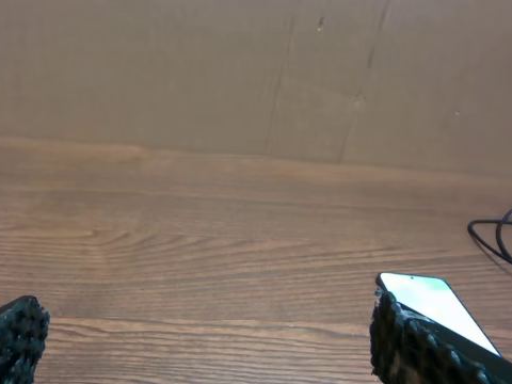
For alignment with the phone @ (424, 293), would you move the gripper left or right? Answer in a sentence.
To bring the tool in line with the phone @ (424, 293), nudge it right.

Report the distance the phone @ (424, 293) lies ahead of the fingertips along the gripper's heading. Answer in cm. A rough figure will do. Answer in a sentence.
Looking down the gripper's axis, the fingertips are behind the phone @ (424, 293) by 20 cm.

